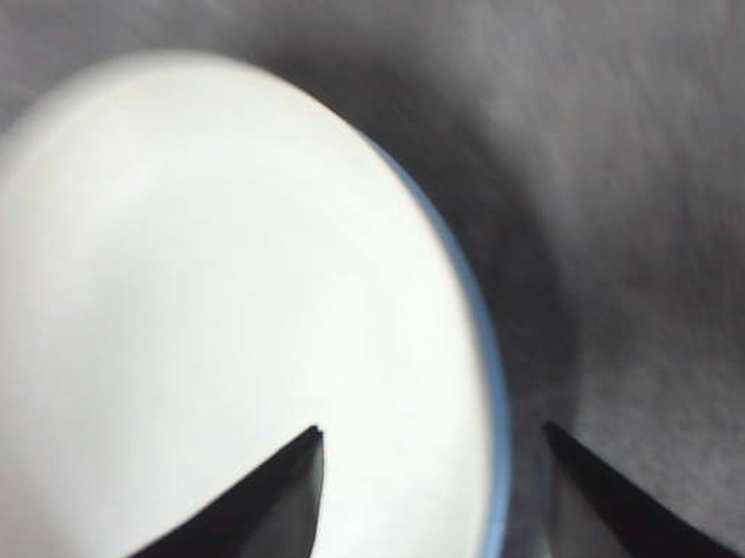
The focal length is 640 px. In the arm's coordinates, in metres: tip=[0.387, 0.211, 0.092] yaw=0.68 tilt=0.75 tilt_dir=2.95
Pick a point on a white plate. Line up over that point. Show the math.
White plate: at (203, 352)
Spot straight below the gripper: (504, 440)
Gap right in the picture: about -0.111 m
Gap up in the picture: about 0.025 m
Picture right, in the arm's axes = (cos(yaw), sin(yaw)) = (cos(0.68), sin(0.68)) = (0.778, 0.629)
Picture up, in the arm's axes = (-sin(yaw), cos(yaw)) = (-0.629, 0.778)
Move = gap right * picture right + gap up * picture up = -0.111 * (0.778, 0.629) + 0.025 * (-0.629, 0.778) = (-0.102, -0.050) m
New position = tip + move = (0.387, 0.211) + (-0.102, -0.050) = (0.285, 0.161) m
Length of the move = sqrt((-0.102)^2 + (-0.050)^2) = 0.114 m
Lined up to begin with (within 0.02 m)? 0.114 >= 0.02, so no
